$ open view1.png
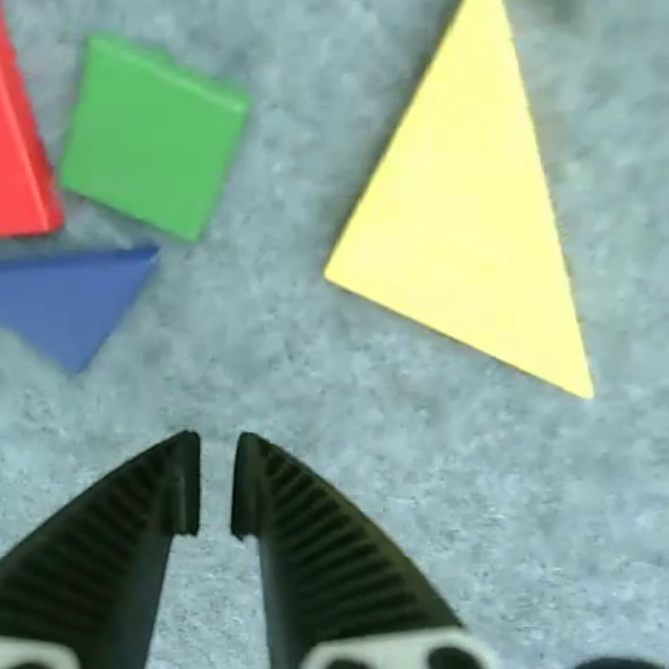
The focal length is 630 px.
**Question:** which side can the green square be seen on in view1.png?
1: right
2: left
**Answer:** 2: left

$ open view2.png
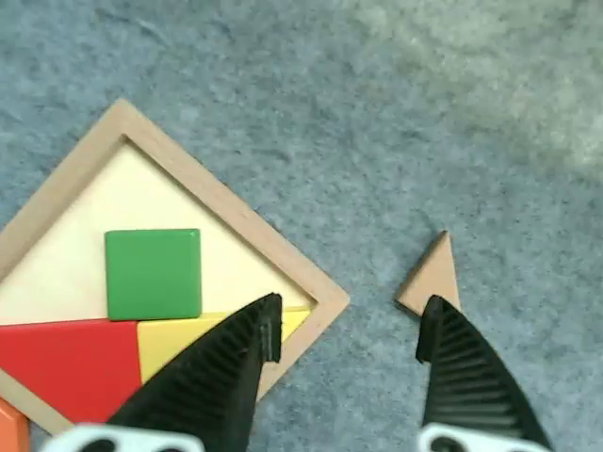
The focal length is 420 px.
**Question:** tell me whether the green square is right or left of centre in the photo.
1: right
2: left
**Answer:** 2: left

